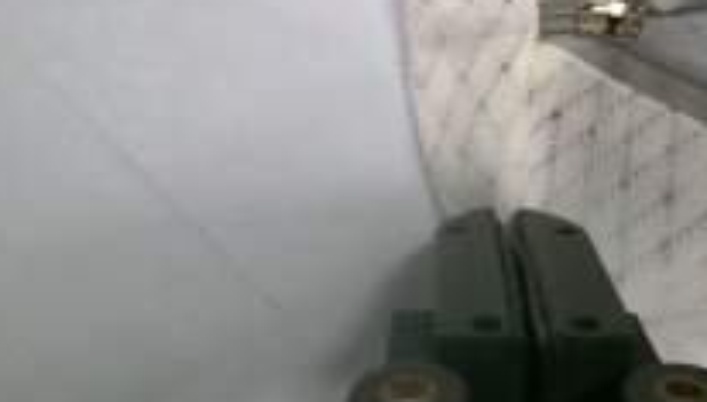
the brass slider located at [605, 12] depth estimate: 4.7 in.
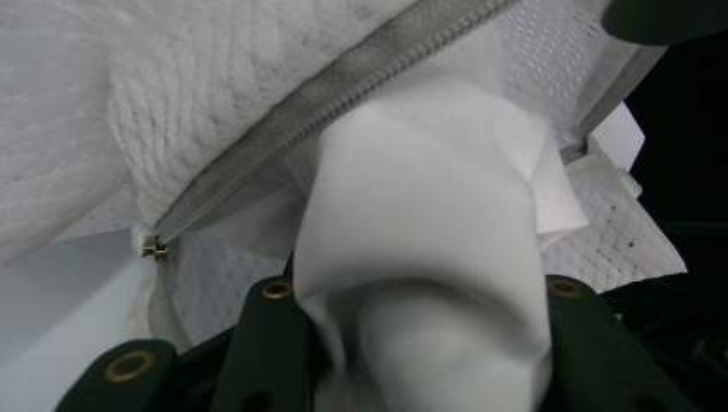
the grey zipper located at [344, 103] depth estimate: 2.7 in.
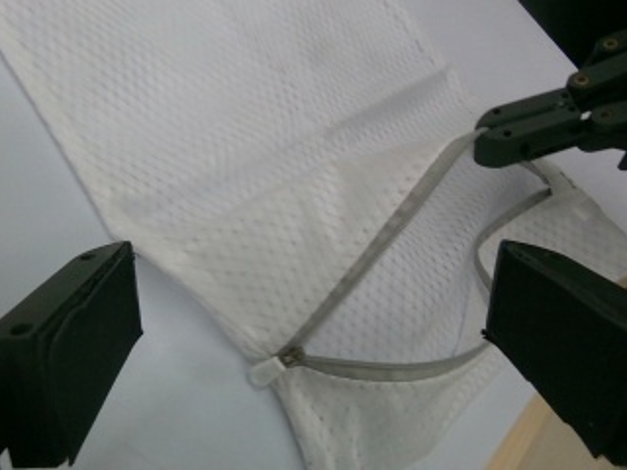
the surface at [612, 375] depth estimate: 2.7 in.
